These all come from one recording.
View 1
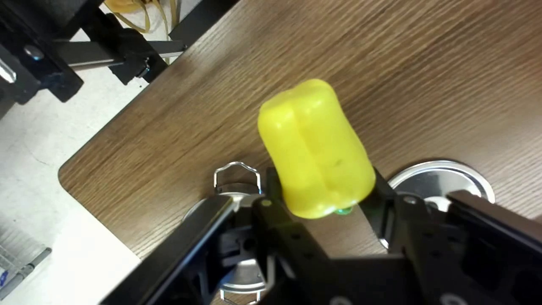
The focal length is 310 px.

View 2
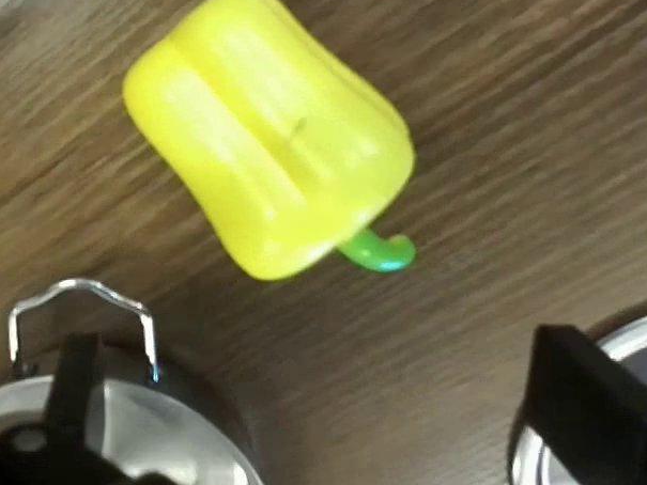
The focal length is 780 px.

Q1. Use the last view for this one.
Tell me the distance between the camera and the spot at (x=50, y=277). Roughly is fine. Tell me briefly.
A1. Approximately 21 cm.

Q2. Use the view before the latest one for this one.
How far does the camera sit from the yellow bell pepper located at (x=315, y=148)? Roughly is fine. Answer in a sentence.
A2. I'd estimate 15 cm.

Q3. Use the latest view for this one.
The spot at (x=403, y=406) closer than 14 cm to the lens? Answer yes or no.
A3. no

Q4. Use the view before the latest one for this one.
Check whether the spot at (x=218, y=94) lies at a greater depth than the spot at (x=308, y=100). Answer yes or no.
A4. yes

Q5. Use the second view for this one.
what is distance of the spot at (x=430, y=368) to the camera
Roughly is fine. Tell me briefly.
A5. 22 cm.

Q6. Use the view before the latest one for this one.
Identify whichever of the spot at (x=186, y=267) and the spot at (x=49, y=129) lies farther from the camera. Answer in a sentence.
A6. The spot at (x=49, y=129), it's more distant.

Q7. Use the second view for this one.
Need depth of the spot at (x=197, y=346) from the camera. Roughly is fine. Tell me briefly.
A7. Approximately 22 cm.

